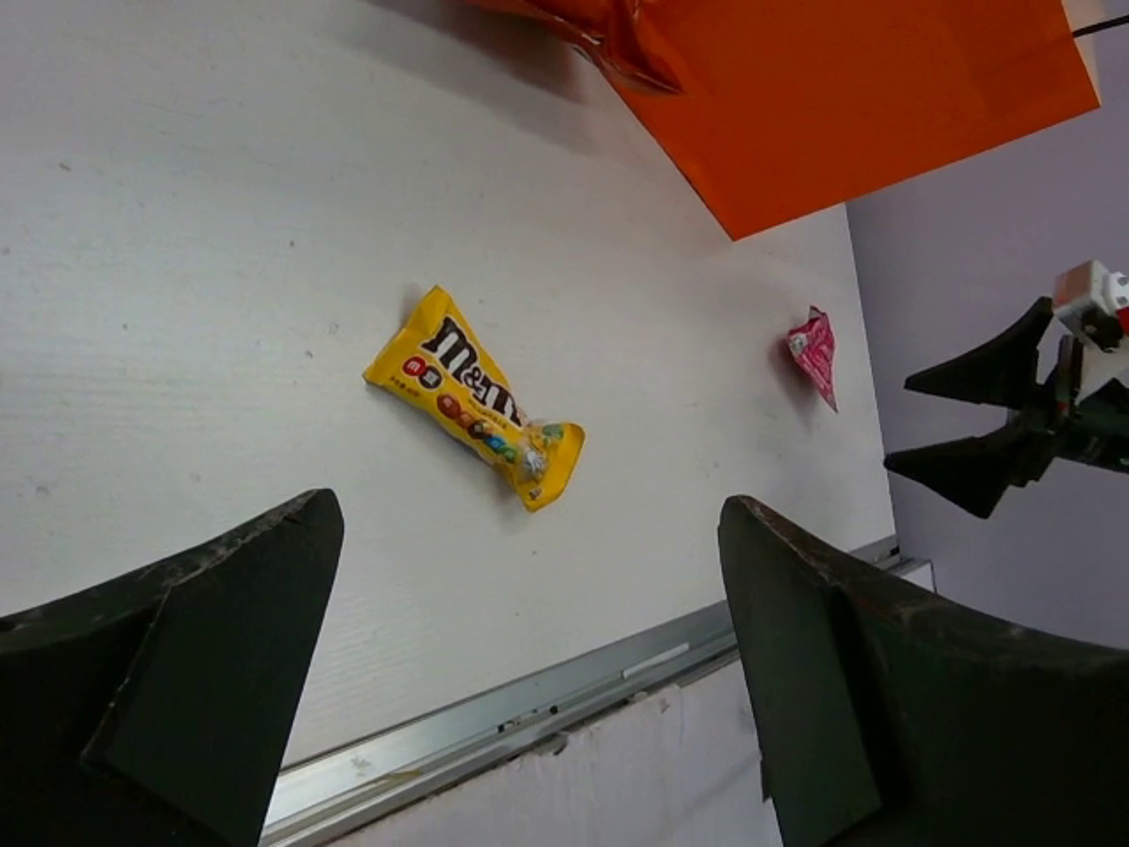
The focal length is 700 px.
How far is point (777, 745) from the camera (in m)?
0.111
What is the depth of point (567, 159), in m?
0.487
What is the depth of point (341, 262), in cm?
36.0
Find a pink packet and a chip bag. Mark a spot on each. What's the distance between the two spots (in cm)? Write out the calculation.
Pink packet: pixel (814, 339), depth ≈ 65.6 cm
Chip bag: pixel (436, 366), depth ≈ 36.6 cm
Offset in the image plane ≈ 31.5 cm
Depth offset = 65.6 - 36.6 = 29.0 cm
Straight-line distance = √(offset in the image plane² + depth offset²) = √(31.5² + 29.0²) = 42.8 cm
